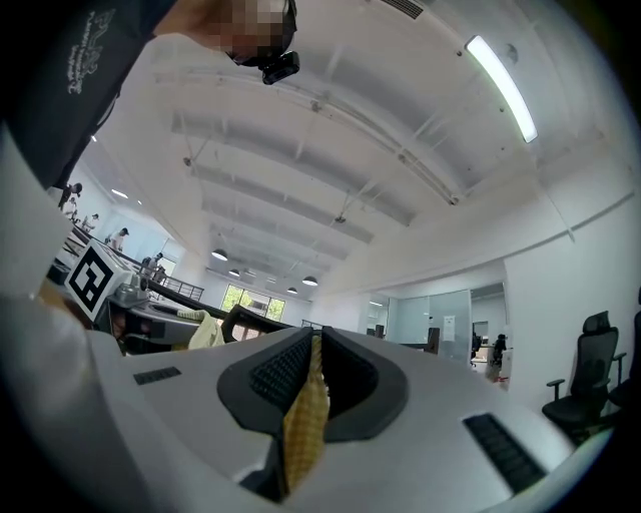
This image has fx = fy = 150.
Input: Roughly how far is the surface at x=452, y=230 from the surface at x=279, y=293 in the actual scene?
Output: ~757.7 cm
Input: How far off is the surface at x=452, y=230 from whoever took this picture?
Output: ~221.9 cm
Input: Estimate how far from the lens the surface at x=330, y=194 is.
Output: ~330.7 cm
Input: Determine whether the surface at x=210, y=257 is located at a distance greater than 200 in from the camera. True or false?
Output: true
